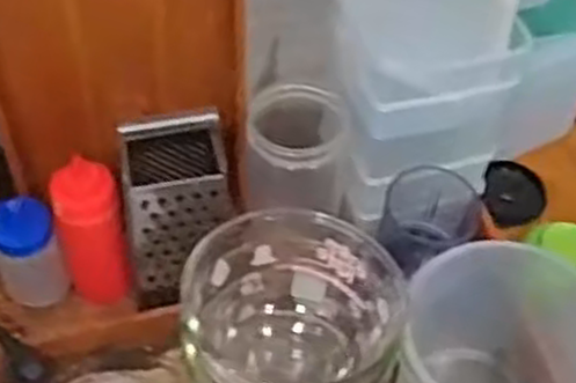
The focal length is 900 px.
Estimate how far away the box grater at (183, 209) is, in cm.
80.5
